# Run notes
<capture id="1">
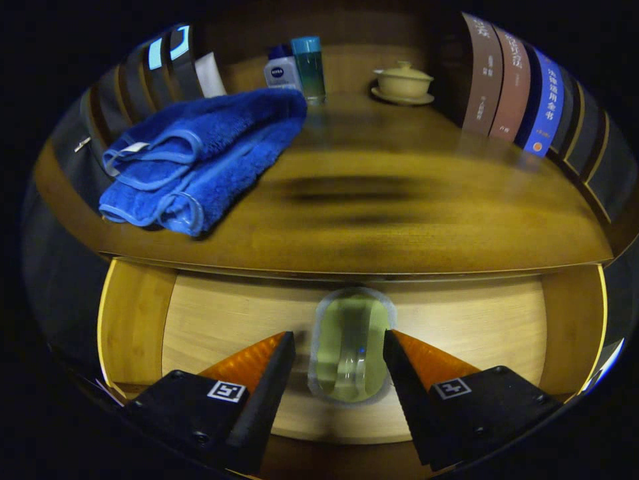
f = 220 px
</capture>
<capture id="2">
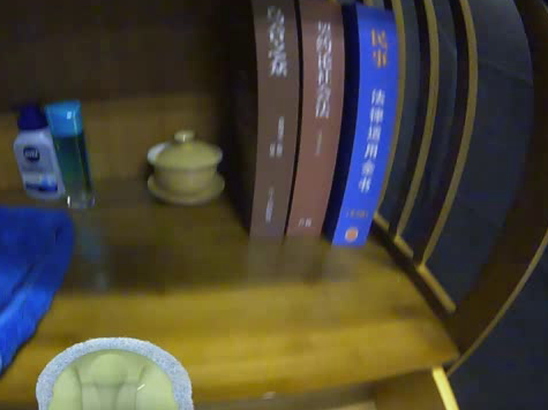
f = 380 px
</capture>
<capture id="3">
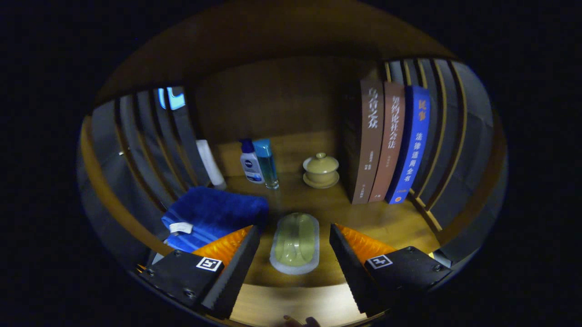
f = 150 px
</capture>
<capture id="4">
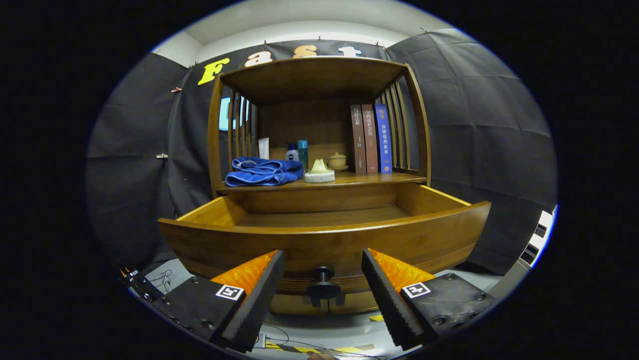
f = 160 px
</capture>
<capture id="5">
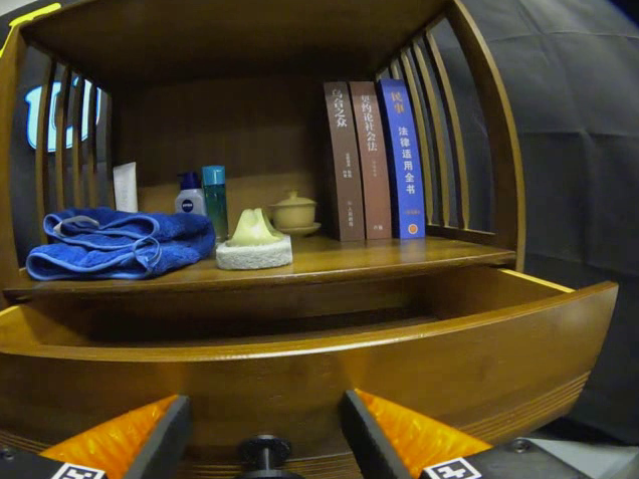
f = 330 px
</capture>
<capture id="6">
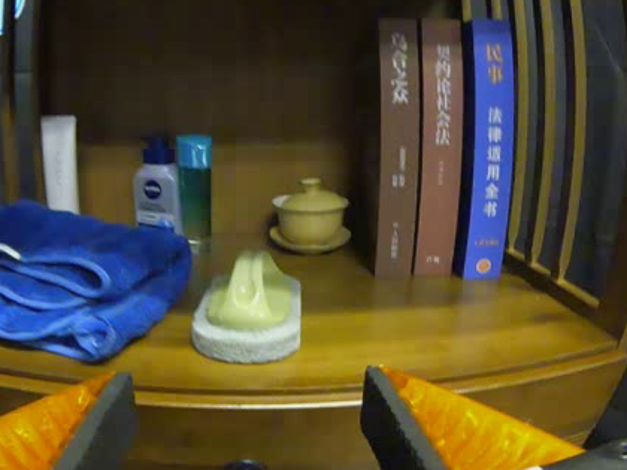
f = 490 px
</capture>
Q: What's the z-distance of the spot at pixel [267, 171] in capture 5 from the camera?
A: 587 mm
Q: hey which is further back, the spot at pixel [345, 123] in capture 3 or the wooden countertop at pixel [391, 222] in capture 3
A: The spot at pixel [345, 123] in capture 3
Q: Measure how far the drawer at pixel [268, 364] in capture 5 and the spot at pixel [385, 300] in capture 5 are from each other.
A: 326 mm
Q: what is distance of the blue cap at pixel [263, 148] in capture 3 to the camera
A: 296 mm
